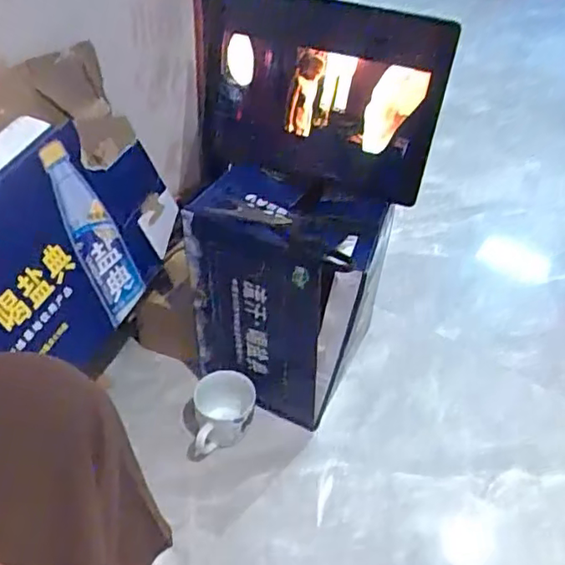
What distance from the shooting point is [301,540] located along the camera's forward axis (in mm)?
773

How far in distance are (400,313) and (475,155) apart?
0.81 metres

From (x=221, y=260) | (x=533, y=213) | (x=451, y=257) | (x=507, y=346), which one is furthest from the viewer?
(x=533, y=213)

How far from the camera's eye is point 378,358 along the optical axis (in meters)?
1.02

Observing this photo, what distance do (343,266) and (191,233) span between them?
22.2cm

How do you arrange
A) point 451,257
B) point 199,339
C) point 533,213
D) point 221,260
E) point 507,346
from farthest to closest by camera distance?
point 533,213 → point 451,257 → point 507,346 → point 199,339 → point 221,260

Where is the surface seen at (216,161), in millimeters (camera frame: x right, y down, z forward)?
(-100, -185, 924)

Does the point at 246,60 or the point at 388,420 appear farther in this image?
the point at 388,420

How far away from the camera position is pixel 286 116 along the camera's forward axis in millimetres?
815

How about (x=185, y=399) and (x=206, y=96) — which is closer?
(x=206, y=96)

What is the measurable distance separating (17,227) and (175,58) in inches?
11.44

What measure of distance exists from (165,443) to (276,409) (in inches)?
6.65

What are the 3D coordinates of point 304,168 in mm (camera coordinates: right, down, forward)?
(32, -162, 860)

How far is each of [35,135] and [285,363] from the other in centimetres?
42.4

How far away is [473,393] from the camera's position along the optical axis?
98.3cm

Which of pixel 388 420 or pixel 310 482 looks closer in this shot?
pixel 310 482

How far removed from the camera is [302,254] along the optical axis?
2.233 ft

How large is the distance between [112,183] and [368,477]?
0.53 metres

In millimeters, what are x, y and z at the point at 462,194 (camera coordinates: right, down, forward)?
(452, -221, 1518)

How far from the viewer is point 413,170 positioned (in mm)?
781

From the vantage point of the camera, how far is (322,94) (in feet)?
2.52

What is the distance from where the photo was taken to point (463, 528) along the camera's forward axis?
796 millimetres

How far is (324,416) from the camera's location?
0.91 metres
